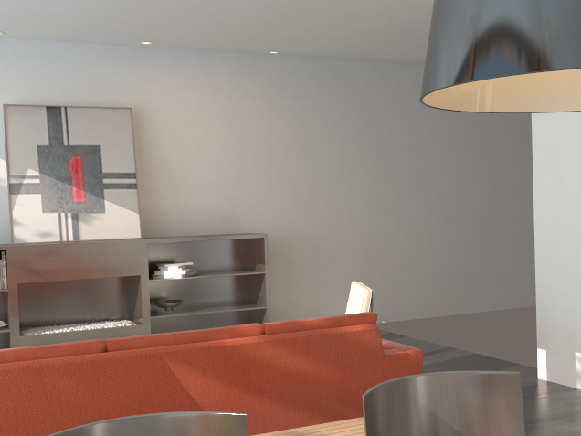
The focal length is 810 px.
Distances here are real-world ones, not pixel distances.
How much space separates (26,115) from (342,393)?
16.8 feet

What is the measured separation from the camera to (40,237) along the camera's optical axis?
25.9ft

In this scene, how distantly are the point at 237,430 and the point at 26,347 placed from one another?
82.5 inches

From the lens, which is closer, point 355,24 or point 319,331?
point 319,331

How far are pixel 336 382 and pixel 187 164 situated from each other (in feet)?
16.6

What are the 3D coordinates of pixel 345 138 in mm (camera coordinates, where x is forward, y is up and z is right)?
(9549, 937, 654)

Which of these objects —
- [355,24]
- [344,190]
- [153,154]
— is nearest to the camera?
[355,24]

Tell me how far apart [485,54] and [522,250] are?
982cm

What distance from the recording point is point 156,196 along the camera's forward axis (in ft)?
28.5

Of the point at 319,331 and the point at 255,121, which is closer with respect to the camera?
the point at 319,331

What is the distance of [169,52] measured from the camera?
8736 mm

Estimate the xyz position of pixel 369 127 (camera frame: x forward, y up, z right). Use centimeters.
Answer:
(967, 108, 95)

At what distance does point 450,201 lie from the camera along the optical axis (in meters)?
10.1

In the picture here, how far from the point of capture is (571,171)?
5.90 metres

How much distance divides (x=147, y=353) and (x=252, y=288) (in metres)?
5.08

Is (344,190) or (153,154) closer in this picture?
(153,154)

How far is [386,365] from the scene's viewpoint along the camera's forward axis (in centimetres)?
425

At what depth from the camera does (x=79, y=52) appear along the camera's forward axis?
8.39 meters

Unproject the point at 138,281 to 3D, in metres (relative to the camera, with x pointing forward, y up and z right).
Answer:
(7.93, -0.62, -1.46)

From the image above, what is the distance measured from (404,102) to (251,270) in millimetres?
2899

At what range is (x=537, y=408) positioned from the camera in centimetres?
541

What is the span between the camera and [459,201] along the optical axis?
10186mm

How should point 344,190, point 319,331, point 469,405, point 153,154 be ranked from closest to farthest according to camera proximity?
point 469,405 < point 319,331 < point 153,154 < point 344,190
